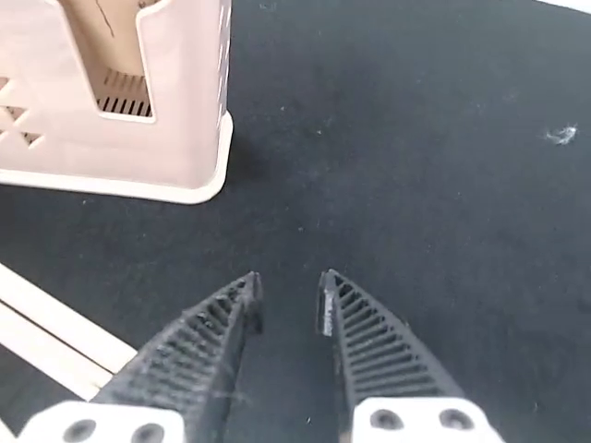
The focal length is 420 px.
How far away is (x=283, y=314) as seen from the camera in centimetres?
18.9

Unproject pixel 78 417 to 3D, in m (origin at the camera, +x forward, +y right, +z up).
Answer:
(0.074, -0.037, -0.035)

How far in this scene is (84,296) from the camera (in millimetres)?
184

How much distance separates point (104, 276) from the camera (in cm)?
18.9

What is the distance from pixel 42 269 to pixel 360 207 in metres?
0.154

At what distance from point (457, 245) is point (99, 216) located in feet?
0.588

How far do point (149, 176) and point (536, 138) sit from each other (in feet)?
0.743

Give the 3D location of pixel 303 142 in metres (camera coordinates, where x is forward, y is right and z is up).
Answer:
(0.237, 0.007, 0.042)

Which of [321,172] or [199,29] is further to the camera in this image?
[321,172]

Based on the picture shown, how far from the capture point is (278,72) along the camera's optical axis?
0.853 feet

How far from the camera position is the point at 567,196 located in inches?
9.40

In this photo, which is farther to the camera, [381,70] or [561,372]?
[381,70]

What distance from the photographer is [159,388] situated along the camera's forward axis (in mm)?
86

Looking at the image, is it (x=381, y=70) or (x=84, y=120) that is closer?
(x=84, y=120)

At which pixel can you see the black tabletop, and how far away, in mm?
[434,138], 248 mm

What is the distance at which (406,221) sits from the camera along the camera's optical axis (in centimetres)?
21.9

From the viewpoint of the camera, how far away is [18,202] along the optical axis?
201mm

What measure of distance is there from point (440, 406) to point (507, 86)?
0.257m
